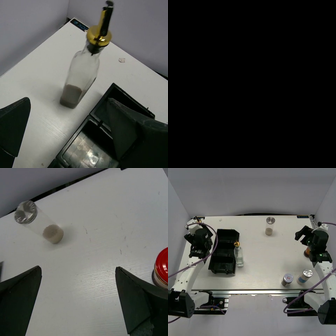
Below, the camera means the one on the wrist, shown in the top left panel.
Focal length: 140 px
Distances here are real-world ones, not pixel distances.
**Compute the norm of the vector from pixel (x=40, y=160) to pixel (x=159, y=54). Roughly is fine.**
about 53 cm

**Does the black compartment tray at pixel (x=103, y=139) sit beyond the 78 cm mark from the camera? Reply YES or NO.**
NO

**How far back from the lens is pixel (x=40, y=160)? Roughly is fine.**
about 33 cm

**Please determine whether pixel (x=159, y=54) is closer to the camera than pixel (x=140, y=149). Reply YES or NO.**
NO

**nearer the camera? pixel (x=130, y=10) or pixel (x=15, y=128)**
pixel (x=15, y=128)

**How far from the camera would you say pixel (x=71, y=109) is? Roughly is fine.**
about 40 cm

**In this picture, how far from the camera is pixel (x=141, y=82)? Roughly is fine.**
about 52 cm

